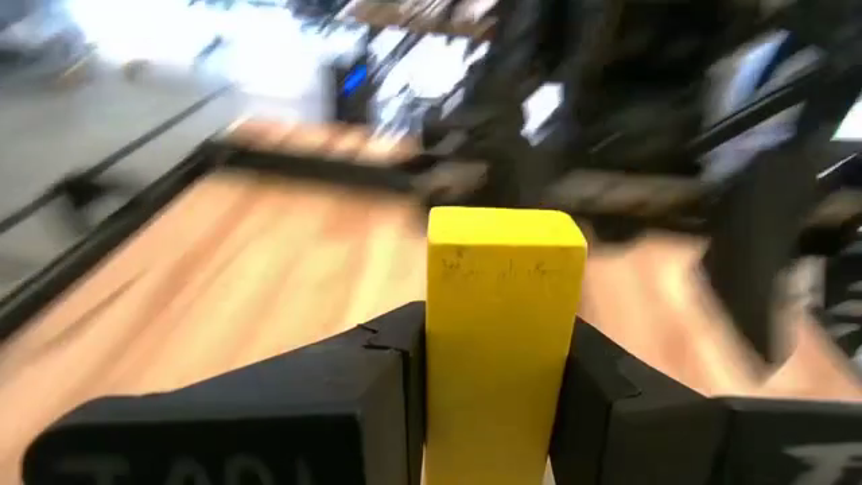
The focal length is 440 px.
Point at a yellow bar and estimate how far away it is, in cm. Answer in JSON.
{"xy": [507, 253], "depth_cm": 6.9}
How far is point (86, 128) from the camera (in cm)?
244.5
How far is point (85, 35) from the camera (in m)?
3.472
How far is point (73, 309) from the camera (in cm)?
37.2
